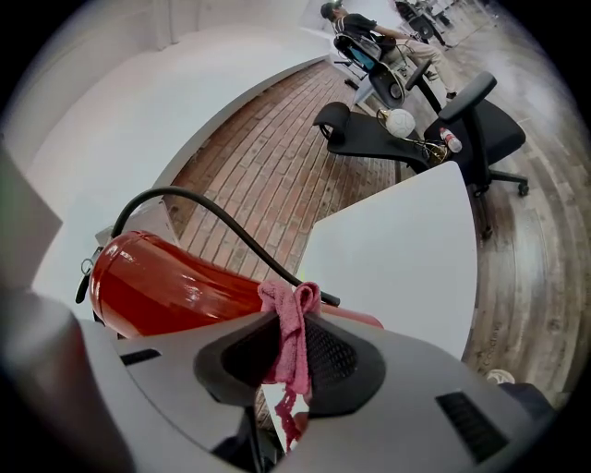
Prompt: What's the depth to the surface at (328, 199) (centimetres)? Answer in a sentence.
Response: The distance between the lens and the surface at (328, 199) is 77.7 centimetres.

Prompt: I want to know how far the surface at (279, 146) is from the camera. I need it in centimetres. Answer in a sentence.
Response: The range from the camera to the surface at (279, 146) is 71.2 centimetres.

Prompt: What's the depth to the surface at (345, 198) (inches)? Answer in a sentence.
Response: The z-distance from the camera to the surface at (345, 198) is 32.6 inches.

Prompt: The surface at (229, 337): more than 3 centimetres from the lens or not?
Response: Yes.

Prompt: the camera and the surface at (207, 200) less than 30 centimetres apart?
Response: Yes.

